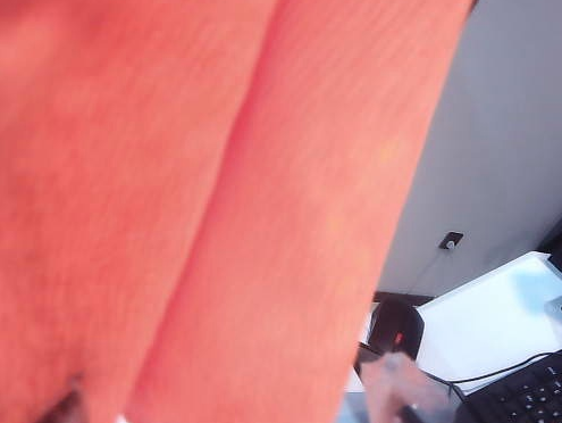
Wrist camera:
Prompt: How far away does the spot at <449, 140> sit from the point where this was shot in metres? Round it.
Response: 1.5 m.

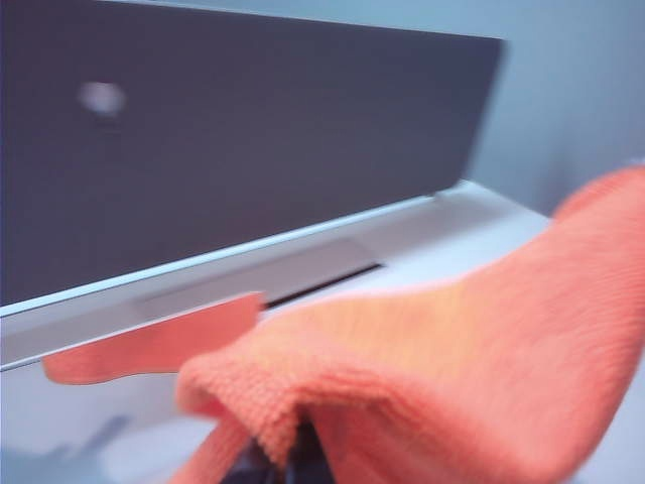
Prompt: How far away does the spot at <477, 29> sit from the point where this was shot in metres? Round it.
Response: 1.3 m.

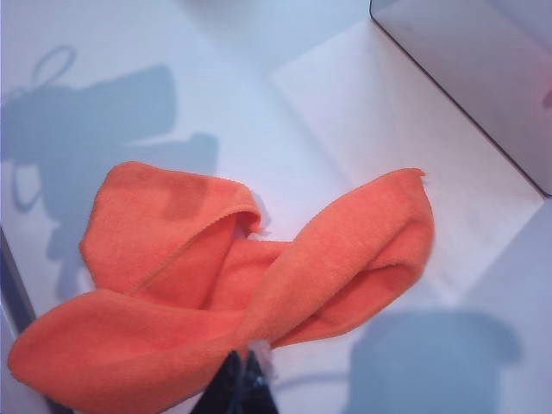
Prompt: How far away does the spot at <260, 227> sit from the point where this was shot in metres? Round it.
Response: 0.3 m.

